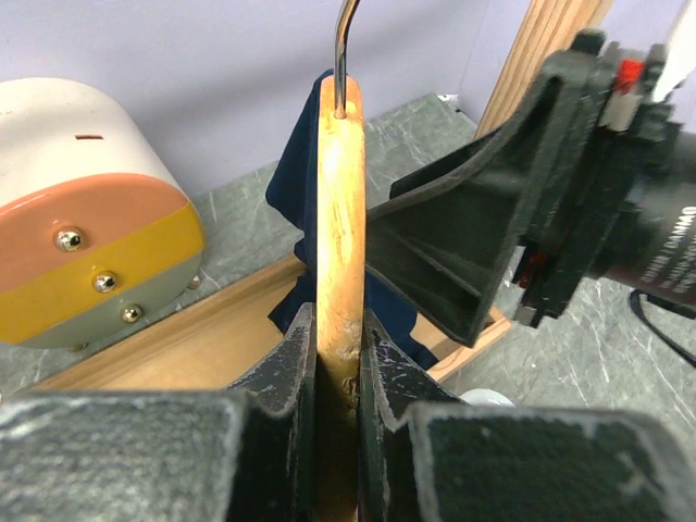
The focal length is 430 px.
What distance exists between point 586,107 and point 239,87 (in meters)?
0.546

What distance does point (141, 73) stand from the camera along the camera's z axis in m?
0.483

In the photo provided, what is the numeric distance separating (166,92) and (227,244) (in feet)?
0.702

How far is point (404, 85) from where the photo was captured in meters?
0.763

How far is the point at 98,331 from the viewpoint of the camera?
0.495m

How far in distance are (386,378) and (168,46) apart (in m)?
0.517

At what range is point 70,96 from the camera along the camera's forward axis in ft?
1.391

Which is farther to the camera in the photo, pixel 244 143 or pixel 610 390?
pixel 244 143

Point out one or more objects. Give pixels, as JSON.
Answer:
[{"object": "shirt", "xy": [296, 185]}]

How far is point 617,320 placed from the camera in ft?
1.971

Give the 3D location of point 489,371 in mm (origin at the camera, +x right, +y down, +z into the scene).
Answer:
(185, 139, 550)

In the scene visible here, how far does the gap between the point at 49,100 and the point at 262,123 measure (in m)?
0.289

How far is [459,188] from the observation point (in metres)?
0.150

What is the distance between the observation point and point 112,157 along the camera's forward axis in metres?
0.385

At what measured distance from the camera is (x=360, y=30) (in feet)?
2.031

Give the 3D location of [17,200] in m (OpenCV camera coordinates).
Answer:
(-0.261, -0.050, 0.334)

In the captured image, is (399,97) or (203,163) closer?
(203,163)

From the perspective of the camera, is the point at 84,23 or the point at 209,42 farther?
the point at 209,42
